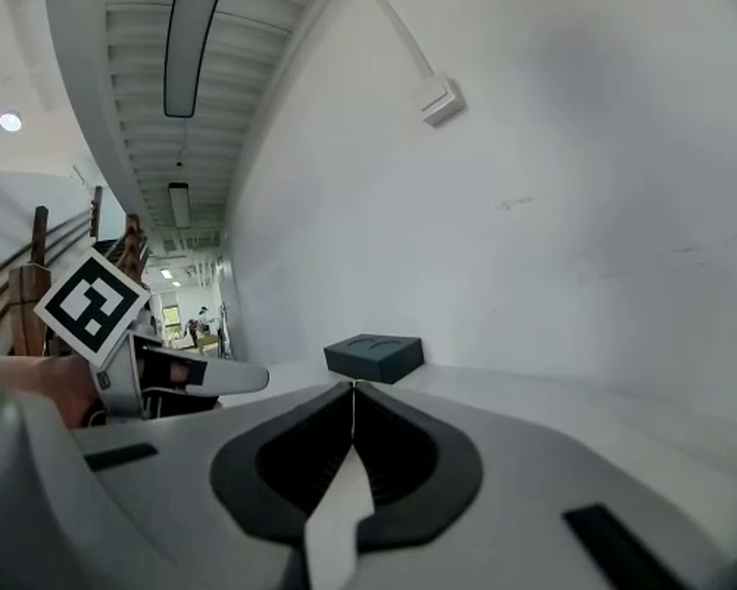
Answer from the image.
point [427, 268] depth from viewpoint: 502 millimetres.
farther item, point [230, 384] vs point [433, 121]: Point [433, 121].
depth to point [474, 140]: 353 millimetres.
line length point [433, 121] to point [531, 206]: 269 millimetres.
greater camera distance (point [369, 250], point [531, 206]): Point [369, 250].
